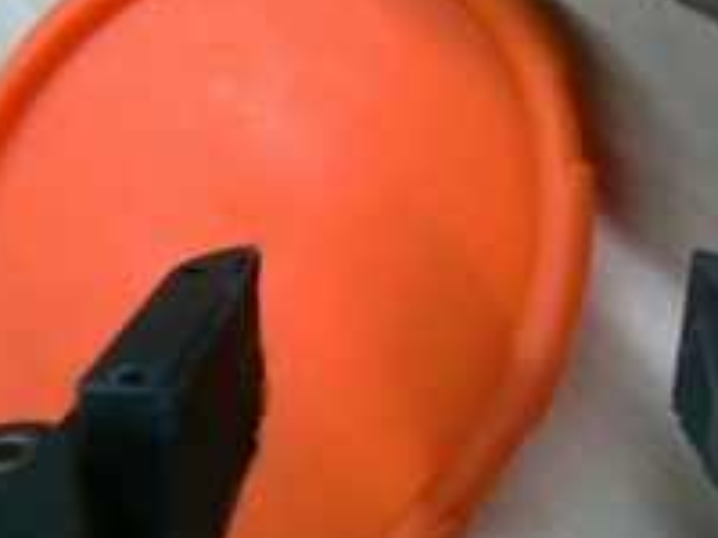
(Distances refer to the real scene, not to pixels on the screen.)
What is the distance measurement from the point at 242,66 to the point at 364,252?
0.163 feet

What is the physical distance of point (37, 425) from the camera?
0.231 ft

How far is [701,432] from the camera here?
0.09 m

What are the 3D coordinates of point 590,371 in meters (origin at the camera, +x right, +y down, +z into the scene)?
(0.040, 0.017, 0.132)

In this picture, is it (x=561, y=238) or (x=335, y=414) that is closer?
(x=561, y=238)

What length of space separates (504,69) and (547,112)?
14 millimetres

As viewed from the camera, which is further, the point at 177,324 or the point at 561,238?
the point at 561,238

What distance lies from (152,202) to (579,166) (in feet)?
0.30

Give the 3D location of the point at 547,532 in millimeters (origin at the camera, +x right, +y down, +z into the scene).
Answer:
(31, 43, 128)

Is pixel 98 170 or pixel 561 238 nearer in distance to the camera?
pixel 561 238

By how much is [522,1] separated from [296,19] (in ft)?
0.16

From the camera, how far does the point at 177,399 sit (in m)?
0.07

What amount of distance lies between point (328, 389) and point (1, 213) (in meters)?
0.09

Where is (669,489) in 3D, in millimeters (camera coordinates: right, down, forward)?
(49, 35, 122)

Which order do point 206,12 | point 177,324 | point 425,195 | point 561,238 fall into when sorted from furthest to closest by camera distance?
point 206,12
point 425,195
point 561,238
point 177,324

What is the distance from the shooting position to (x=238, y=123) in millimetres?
162

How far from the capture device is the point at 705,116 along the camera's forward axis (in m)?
0.14

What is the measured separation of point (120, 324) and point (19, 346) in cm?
2.5

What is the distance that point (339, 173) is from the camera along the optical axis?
0.15m

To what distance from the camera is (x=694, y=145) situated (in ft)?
0.44

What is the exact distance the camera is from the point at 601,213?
0.456ft

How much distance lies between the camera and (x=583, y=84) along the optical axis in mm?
147

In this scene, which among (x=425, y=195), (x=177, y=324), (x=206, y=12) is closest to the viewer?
(x=177, y=324)
